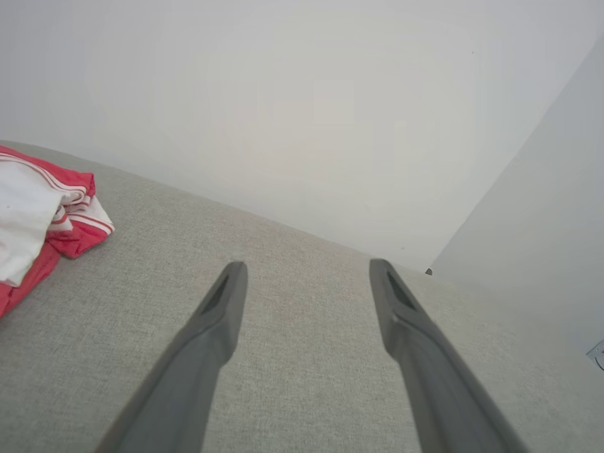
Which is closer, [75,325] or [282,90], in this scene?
[75,325]

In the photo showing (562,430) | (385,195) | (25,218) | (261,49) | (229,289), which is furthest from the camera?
(385,195)

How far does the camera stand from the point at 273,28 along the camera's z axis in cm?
49.1

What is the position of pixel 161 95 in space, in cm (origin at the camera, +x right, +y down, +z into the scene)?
(-24.4, -22.8, 53.1)

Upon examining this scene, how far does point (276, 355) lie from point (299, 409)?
43 mm

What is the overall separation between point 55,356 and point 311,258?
25.7 centimetres

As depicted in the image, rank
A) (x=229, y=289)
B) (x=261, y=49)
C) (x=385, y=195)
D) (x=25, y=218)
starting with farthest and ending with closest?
(x=385, y=195) > (x=261, y=49) > (x=25, y=218) > (x=229, y=289)

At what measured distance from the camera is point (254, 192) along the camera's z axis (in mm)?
642

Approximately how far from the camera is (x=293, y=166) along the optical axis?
0.620 m

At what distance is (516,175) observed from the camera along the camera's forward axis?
2.312 feet

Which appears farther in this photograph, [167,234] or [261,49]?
[261,49]

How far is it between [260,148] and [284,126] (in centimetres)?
6.2

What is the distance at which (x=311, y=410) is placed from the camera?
0.223m

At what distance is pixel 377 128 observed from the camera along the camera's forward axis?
594 mm

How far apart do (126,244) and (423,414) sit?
30.3 cm

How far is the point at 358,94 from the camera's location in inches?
21.99

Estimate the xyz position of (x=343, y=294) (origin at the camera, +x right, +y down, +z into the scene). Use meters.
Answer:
(0.046, 0.075, 0.341)

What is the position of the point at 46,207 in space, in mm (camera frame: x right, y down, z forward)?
(-183, -14, 222)

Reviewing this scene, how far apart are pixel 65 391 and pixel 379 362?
23.1cm

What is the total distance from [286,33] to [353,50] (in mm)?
118

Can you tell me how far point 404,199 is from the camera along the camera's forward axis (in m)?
0.682

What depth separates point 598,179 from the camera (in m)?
0.723

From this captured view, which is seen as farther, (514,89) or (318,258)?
(514,89)
